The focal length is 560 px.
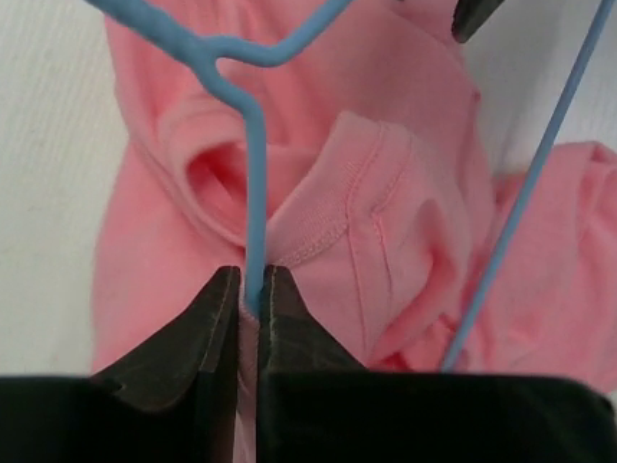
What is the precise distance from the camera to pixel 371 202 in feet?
0.51

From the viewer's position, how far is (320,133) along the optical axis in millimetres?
217

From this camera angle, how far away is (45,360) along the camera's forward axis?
23.9 centimetres

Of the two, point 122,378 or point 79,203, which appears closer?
point 122,378

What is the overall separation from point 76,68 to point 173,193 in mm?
94

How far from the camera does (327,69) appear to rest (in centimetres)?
21.8

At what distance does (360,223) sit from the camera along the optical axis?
6.11 inches

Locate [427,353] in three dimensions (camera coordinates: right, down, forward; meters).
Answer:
(0.045, 0.046, 0.219)

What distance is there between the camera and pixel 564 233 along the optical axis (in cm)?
22.8

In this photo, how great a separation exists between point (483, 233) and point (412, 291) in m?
0.07

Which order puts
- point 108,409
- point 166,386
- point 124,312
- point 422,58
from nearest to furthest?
point 108,409 → point 166,386 → point 124,312 → point 422,58

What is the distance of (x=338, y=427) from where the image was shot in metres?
0.03

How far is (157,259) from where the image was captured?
0.20 meters

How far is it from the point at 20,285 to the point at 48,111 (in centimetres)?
8.0

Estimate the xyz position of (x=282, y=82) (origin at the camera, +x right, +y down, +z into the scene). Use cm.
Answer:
(-1.0, -5.8, 21.7)

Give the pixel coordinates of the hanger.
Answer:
[253,176]

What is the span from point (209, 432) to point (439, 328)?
0.480ft

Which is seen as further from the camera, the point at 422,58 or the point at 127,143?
the point at 127,143

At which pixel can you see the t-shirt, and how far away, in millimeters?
[381, 226], 157 millimeters
